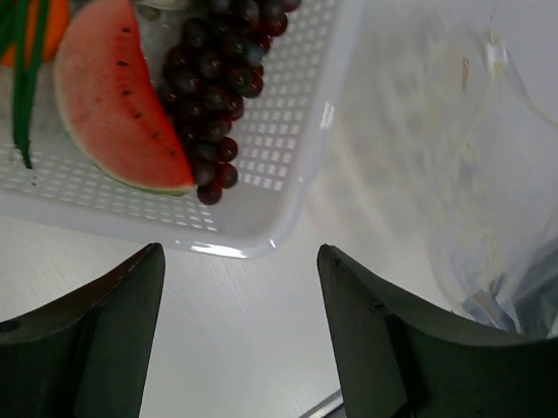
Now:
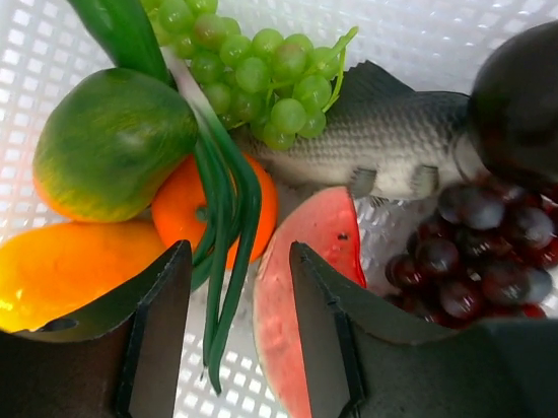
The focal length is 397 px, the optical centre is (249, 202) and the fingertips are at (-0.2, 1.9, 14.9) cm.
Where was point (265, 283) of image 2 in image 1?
[64, 67]
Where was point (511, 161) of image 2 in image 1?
out of view
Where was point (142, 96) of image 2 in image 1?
out of view
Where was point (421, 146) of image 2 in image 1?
out of view
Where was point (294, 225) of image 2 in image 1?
[86, 22]
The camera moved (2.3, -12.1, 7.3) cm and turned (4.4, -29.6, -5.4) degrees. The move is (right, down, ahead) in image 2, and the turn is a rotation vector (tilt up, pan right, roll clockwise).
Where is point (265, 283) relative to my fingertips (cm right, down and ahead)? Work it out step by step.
Same point in image 1: (64, 67)
Lens distortion: small
With the camera's turn undone = (64, 67) rotated by (-4.4, 29.6, 5.4) degrees = (293, 105)
Parallax in y = 105 − 283 = -178 px
Pixels from centre = 105 − 202 = -97 px
Depth = (focal length × move down − pixels from centre × move ahead) / parallax = (397 × (-12.1) − (-97) × 7.3) / (-178) = (-4803.7 − (-708.1)) / (-178) = -4095.6 / (-178) = 23.0 cm
Right of the camera = (x − centre x) × depth / focal length = (265 − 249) × 23.0 / 397 = 0.9 cm
Down from the camera = (y − centre y) × depth / focal length = (283 − 202) × 23.0 / 397 = 4.7 cm
From the fingertips = (right, down, depth) − fingertips = (0.9, 4.7, 23.0) − (-0.2, 1.9, 14.9) = (1.1, 2.8, 8.1) cm
If I closed now, would that point be between the fingertips? no
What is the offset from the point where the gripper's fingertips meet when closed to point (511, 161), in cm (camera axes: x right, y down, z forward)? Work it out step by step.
Same point in image 1: out of view, so can't triangulate
Depth by eye ≈ 16.0 cm
Right of the camera = (x − centre x) × depth / focal length = (511 − 249) × 16.0 / 397 = 10.6 cm
Down from the camera = (y − centre y) × depth / focal length = (161 − 202) × 16.0 / 397 = -1.7 cm
From the fingertips = (right, down, depth) − fingertips = (10.6, -1.7, 16.0) − (-0.2, 1.9, 14.9) = (10.8, -3.6, 1.1) cm
If I closed now, would that point be between the fingertips? no
